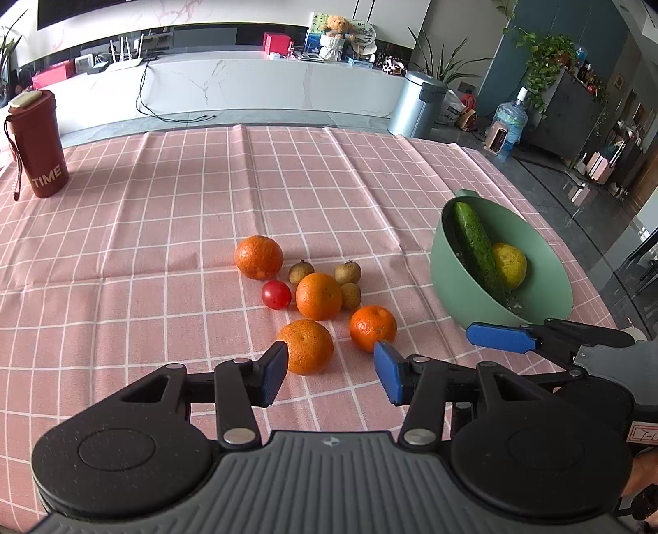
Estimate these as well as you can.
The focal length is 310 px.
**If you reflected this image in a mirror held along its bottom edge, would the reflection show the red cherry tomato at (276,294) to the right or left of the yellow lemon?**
left

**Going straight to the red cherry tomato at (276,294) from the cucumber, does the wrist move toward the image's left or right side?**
left

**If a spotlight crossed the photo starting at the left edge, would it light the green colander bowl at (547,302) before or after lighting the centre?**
after

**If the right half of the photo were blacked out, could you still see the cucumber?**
no

